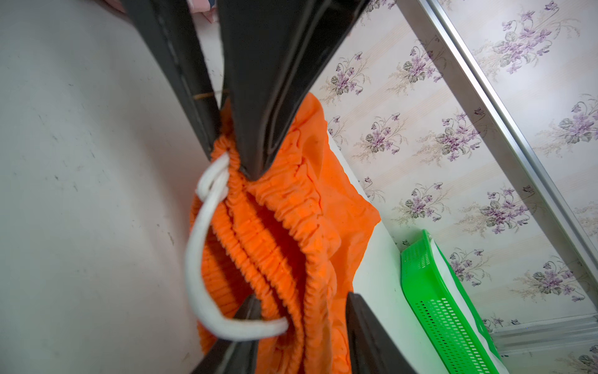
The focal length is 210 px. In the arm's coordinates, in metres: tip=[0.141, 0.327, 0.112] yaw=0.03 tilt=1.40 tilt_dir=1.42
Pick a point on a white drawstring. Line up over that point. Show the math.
White drawstring: at (237, 330)
Where the gripper would land: (300, 305)
Gap right in the picture ≈ -0.030 m
Gap up in the picture ≈ -0.016 m
Picture right, in the arm's axes = (cos(yaw), sin(yaw)) = (cos(0.03), sin(0.03)) = (1.000, 0.030)
Picture up, in the arm's axes = (-sin(yaw), cos(yaw)) = (-0.030, 1.000)
Move = gap right × picture right + gap up × picture up = -0.030 × (1.000, 0.030) + (-0.016) × (-0.030, 1.000) = (-0.030, -0.017) m
Goal = tip + move = (0.141, 0.327) + (-0.030, -0.017) = (0.111, 0.310) m
Distance to move = √((-0.030)² + (-0.017)²) = 0.034 m
Lined up to begin with (within 0.02 m)? 0.034 ≥ 0.02, so no
